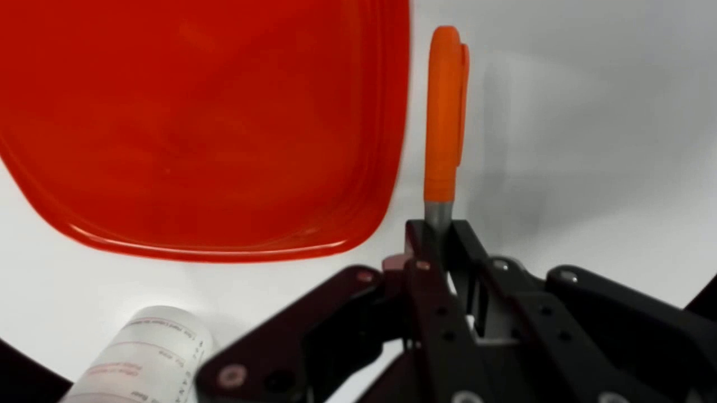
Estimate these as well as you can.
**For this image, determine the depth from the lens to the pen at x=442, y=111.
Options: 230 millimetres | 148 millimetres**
148 millimetres

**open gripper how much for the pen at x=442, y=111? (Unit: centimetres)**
1.4 centimetres

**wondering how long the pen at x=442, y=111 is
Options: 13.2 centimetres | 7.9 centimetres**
7.9 centimetres

